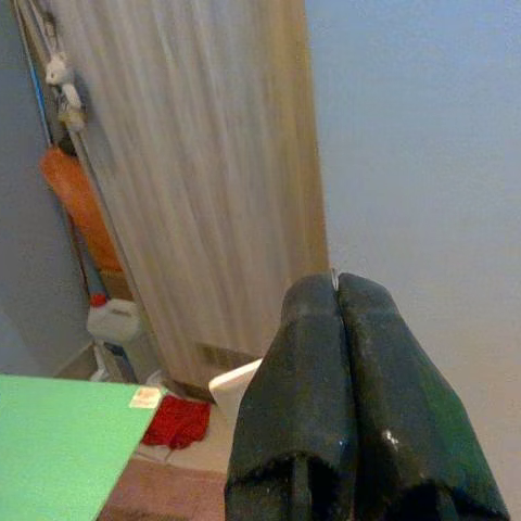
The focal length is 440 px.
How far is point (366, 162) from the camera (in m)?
0.43
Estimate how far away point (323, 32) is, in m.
0.38
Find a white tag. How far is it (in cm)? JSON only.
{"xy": [148, 396], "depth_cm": 43.3}
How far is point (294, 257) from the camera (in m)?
0.75
